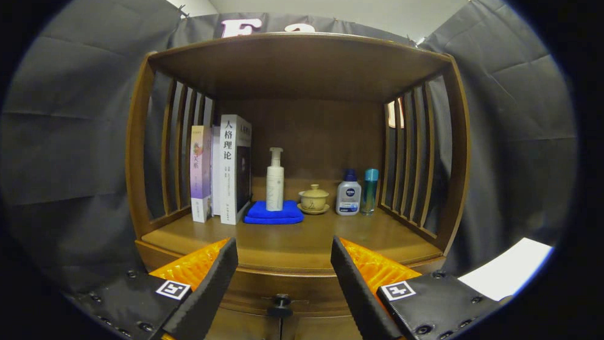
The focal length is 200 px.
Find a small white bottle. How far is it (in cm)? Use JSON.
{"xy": [275, 171], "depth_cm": 48.0}
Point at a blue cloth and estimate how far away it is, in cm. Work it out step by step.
Pixel: (259, 216)
Edges: (248, 212), (301, 212)
Apparent size = 301 - 248 = 53 px
True size ≈ 11.9 cm
Distance from the camera = focal length · true size / apparent size = 200 · 11.9 / 53 = 44.9 cm
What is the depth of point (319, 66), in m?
0.34
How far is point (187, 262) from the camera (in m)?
0.10
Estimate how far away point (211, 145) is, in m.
0.42
